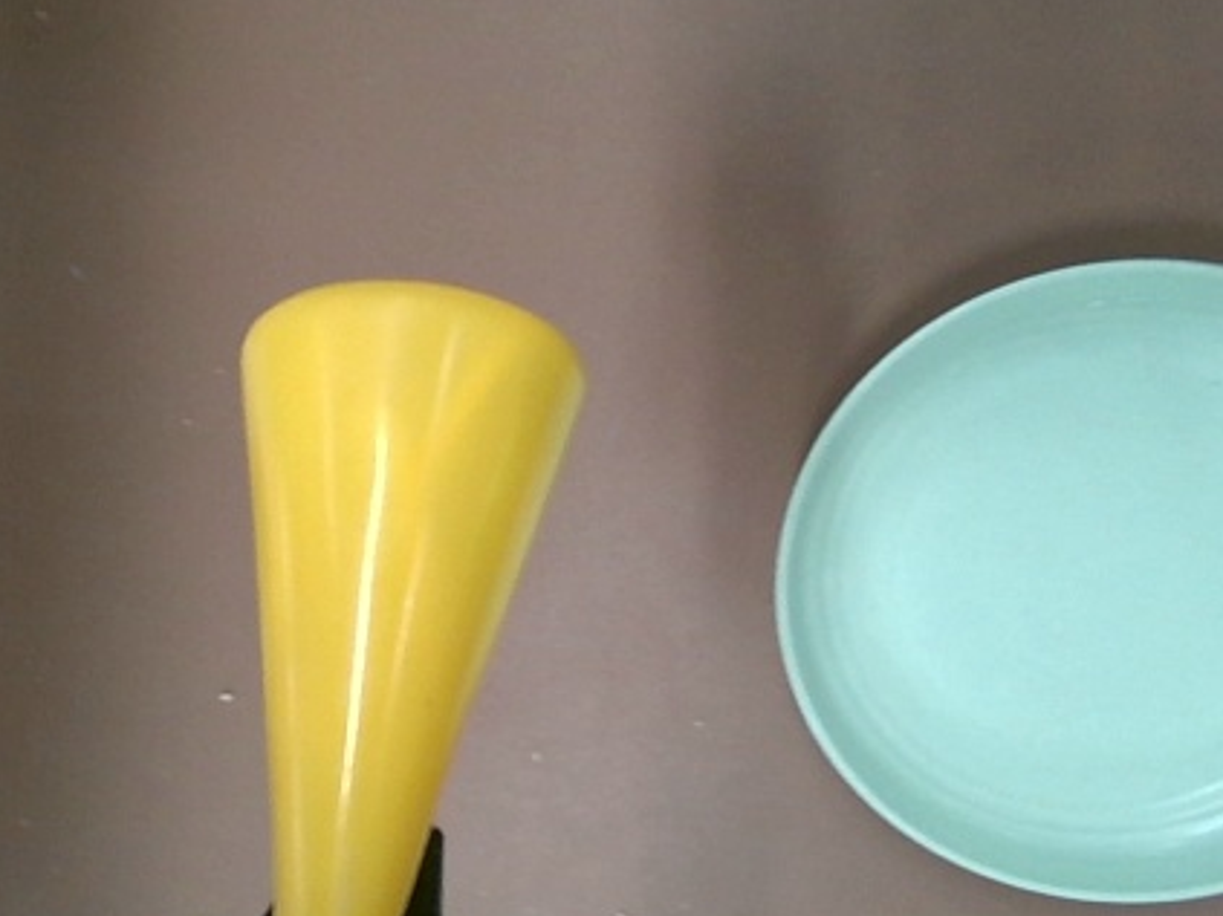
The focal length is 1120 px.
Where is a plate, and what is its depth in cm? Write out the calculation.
Position in the image: (1071, 585)
Edges: (1071, 270), (1071, 897)
Apparent size = 897 − 270 = 627 px
Real size ≈ 19.7 cm
Depth = focal length × real size ÷ apparent size = 1120 × 19.7 ÷ 627 = 35.2 cm
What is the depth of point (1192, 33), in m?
0.334
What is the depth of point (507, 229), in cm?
39.4
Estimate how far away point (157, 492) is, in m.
0.444
